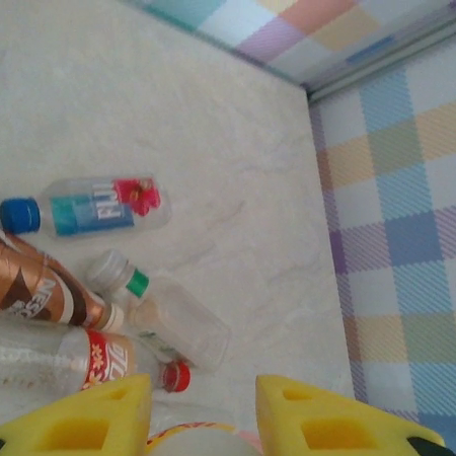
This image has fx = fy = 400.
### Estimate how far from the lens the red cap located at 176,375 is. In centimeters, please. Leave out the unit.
40.1

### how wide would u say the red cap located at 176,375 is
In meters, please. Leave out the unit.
0.028

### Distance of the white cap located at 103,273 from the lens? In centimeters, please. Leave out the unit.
36.8

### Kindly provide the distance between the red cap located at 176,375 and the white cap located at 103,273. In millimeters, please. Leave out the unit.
129

